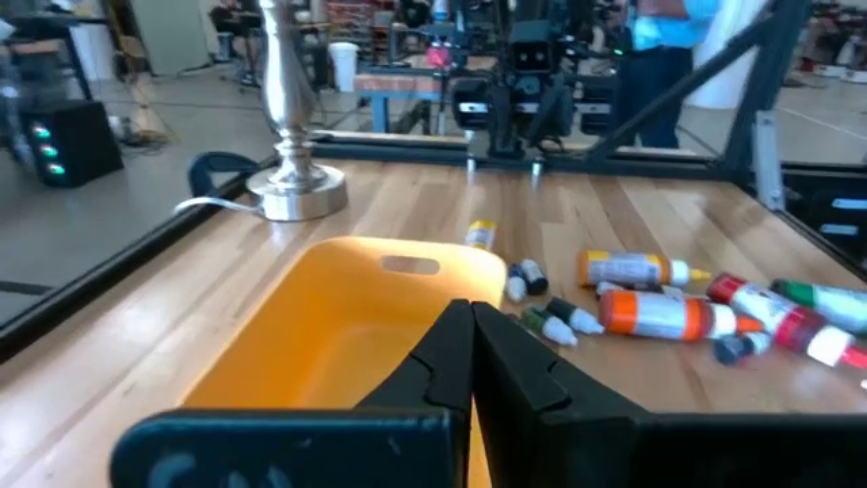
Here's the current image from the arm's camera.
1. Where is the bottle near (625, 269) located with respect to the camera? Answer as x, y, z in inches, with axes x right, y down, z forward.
(6.8, 0.8, 15.8)
